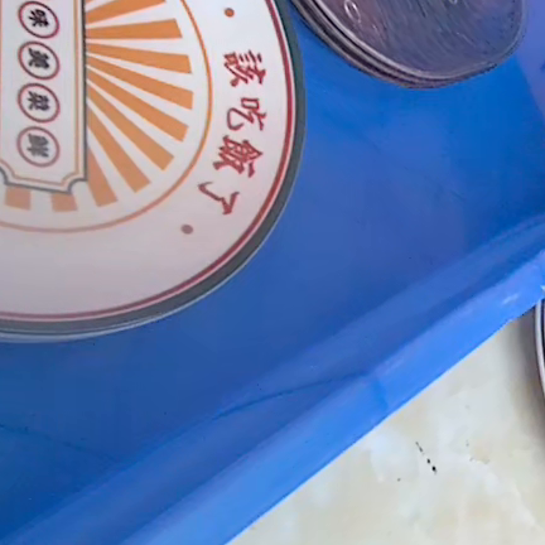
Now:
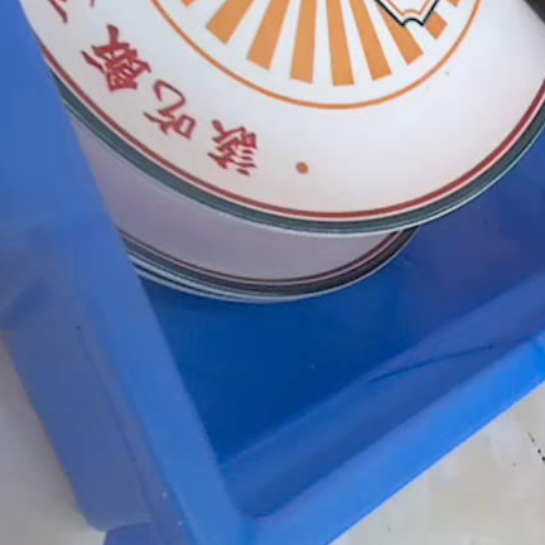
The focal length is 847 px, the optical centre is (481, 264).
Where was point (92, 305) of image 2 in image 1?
out of view
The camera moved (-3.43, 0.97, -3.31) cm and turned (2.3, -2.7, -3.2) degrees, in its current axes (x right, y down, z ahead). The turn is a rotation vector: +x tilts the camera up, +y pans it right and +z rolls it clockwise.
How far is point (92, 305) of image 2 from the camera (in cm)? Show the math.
In image 1: out of view, so can't triangulate
Estimated depth ≈ 16.0 cm
